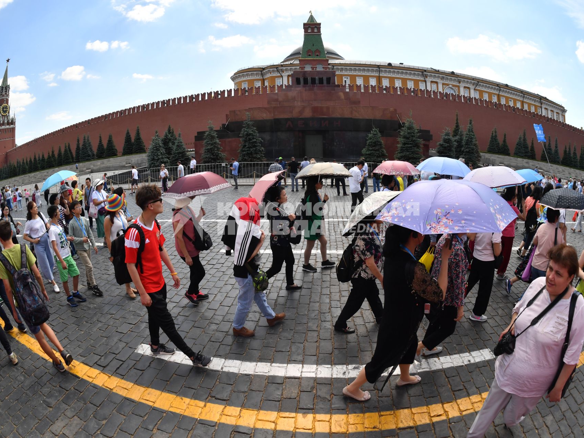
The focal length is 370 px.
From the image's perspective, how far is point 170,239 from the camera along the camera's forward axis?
8.49m

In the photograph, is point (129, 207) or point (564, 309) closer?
point (564, 309)

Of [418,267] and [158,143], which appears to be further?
[158,143]

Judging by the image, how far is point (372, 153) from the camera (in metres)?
23.5

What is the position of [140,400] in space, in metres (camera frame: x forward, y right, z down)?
(3.20, -1.30, 1.56)

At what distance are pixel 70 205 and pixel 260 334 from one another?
3.63 meters

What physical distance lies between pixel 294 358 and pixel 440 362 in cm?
141

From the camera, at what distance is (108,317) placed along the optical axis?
4690mm

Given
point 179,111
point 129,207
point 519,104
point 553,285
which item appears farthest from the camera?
point 519,104

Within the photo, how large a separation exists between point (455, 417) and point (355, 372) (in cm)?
88

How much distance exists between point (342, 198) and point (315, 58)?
89.5 feet

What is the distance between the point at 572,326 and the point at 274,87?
37.7m

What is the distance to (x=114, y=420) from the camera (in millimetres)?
3001

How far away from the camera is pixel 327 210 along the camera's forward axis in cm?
1093

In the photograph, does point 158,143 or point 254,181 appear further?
point 158,143

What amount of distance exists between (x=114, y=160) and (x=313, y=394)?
119 feet

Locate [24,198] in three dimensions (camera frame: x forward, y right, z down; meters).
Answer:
(24.44, -17.61, -1.37)

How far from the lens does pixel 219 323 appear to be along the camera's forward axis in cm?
444

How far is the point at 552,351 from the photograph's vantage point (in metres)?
2.38

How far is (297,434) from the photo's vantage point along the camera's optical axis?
9.31 ft

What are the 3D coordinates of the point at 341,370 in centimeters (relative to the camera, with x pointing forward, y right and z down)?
(351, 46, 142)

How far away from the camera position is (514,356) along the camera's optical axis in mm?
2501

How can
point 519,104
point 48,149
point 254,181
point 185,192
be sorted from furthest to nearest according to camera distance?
point 519,104 → point 48,149 → point 254,181 → point 185,192
